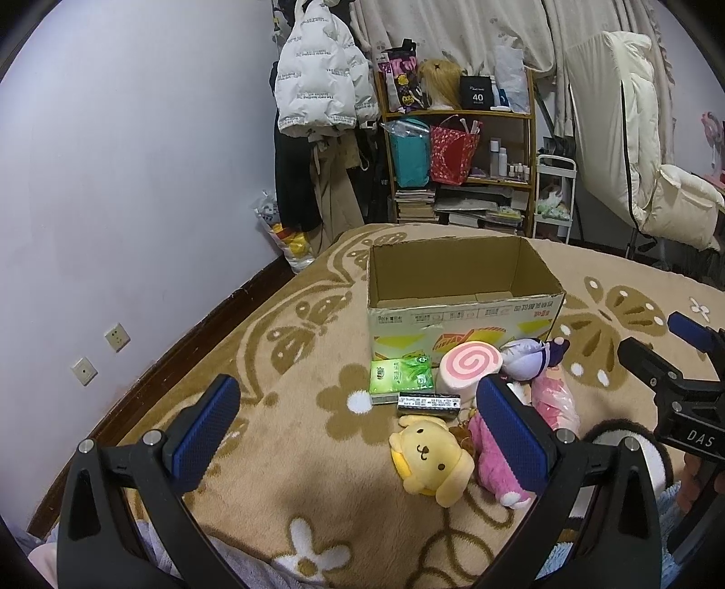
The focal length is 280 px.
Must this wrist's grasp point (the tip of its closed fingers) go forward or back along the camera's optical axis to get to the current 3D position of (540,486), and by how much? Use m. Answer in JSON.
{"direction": "back", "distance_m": 0.080}

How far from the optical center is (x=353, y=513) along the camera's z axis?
0.698 feet

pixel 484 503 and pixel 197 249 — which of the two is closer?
pixel 484 503

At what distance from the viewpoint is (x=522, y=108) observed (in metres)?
0.836

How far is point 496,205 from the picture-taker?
1187 millimetres

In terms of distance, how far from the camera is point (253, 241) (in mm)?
1326

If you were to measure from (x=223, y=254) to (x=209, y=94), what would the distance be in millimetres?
781

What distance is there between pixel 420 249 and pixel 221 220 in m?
1.062

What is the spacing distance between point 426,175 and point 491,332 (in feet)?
3.417

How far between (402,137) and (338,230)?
560mm

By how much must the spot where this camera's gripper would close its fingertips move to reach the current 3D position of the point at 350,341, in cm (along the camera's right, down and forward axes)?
(-1.2, 3.4, 28.5)

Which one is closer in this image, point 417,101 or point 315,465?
point 315,465

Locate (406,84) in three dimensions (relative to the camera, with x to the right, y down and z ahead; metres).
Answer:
(0.208, -0.922, 0.952)

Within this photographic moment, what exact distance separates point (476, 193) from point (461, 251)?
1.006m

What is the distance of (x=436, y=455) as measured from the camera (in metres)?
0.220

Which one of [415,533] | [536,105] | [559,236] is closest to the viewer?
[415,533]

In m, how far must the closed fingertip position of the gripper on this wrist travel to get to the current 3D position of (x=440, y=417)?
0.187

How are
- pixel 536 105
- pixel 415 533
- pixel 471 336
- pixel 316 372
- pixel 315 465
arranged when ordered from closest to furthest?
pixel 415 533 → pixel 315 465 → pixel 471 336 → pixel 316 372 → pixel 536 105

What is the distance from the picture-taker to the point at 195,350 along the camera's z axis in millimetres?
1097

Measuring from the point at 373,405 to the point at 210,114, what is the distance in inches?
51.30

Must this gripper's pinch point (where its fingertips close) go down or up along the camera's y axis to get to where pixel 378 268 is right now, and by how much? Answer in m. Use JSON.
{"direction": "up", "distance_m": 0.076}

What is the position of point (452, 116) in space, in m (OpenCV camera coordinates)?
(0.401, -0.767, 0.967)

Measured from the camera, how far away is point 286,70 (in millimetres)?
768

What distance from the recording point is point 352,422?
30.2 centimetres

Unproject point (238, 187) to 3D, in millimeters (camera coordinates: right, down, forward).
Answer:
(-570, -513, 1167)

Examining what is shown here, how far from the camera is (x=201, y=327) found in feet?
3.691

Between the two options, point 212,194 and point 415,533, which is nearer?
point 415,533
